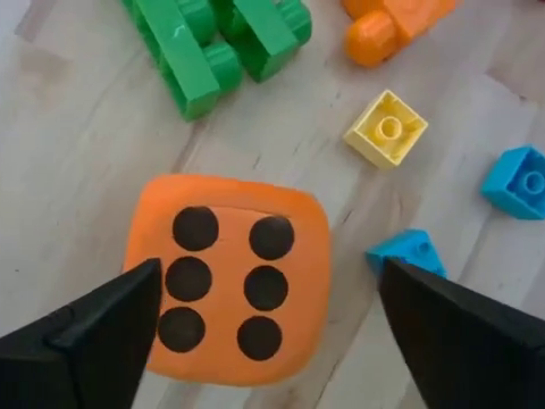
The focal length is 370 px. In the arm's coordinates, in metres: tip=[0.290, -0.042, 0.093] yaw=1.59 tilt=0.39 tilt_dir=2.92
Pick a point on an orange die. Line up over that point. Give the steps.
Orange die: at (228, 277)
Going straight down, the gripper lands at: (260, 261)
Offset right in the image ~ -0.012 m
Offset up in the image ~ -0.007 m
Image right, in the arm's axes = (cos(yaw), sin(yaw)) = (cos(1.59), sin(1.59)) = (-0.019, 1.000)
Image up, in the arm's axes = (-sin(yaw), cos(yaw)) = (-1.000, -0.019)
Move = offset right * image right + offset up * image up = -0.012 * (-0.019, 1.000) + (-0.007) * (-1.000, -0.019) = (0.007, -0.012) m
Goal = tip + move = (0.290, -0.042) + (0.007, -0.012) = (0.297, -0.054) m
Length of the move = sqrt(0.007**2 + (-0.012)**2) = 0.014 m
Lined up already (within 0.02 m)? 0.014 < 0.02, so yes
